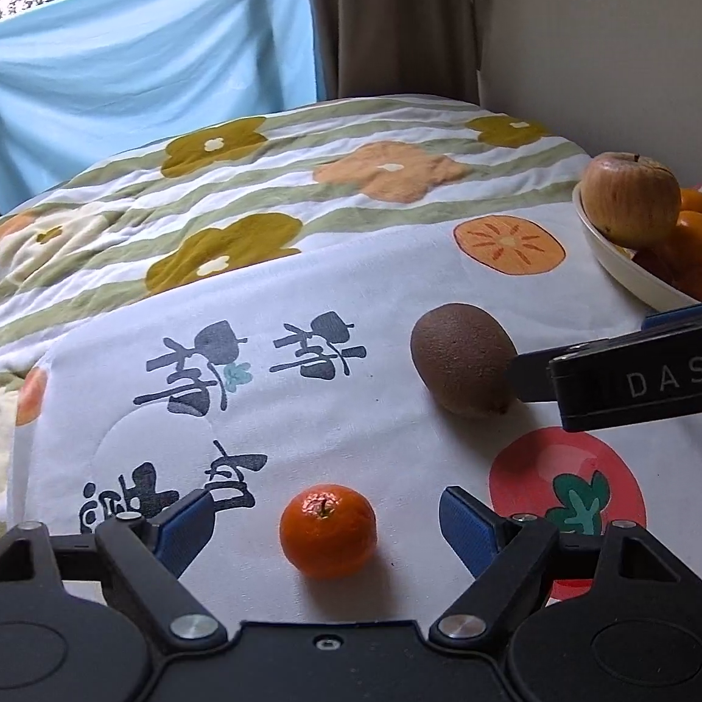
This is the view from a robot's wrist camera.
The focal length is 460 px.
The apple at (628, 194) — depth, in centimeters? Roughly 20.8 cm from the viewpoint.
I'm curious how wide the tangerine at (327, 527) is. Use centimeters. The tangerine at (327, 527): about 3.5 cm.
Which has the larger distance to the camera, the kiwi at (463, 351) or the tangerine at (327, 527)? It's the kiwi.
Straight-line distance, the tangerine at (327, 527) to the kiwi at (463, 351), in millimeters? About 98 mm.
